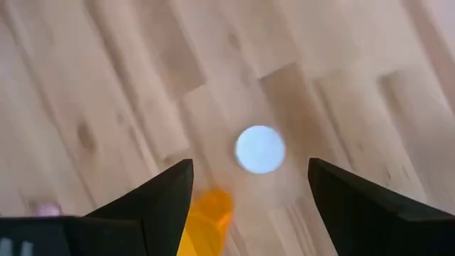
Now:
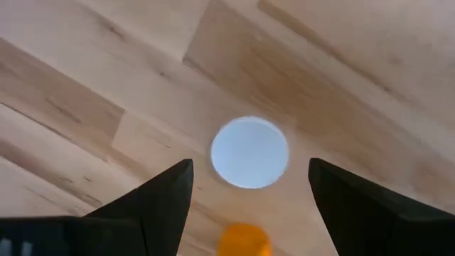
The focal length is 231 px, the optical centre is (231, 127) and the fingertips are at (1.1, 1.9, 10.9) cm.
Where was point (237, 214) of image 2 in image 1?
[224, 183]
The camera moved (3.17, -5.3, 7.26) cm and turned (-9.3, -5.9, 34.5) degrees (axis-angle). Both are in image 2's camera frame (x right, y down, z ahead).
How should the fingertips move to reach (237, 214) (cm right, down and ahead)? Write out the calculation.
Same point in image 1: (224, 183)
Lens distortion: small
With the camera's turn undone = (224, 183) rotated by (9.3, 5.9, -34.5) degrees = (268, 134)
Shift in y = 134 - 214 = -80 px
Pixels from centre = 134 - 127 = 7 px
Depth = (focal length · move down - pixels from centre · move ahead) / shift = (231 · (-5.3) - 7 · 7.26) / (-80) = (-1224.3 - 50.82) / (-80) = -1275.12 / (-80) = 15.9 cm
Right of the camera = (x - centre x) · depth / focal length = (237 - 231) · 15.9 / 231 = 0.4 cm
Down from the camera = (y - centre y) · depth / focal length = (214 - 127) · 15.9 / 231 = 6.0 cm
Offset = (right, down, depth) - fingertips = (0.4, 6.0, 15.9) - (1.1, 1.9, 10.9) = (-0.7, 4.1, 5.0) cm
Would the fingertips close on that exact spot? no
